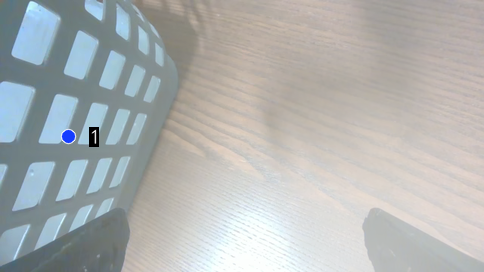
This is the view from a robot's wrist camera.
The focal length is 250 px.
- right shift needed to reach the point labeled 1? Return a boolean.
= False
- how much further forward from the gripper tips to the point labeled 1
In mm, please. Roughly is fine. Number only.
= 40
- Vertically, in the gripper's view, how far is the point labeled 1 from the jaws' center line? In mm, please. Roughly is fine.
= up: 18
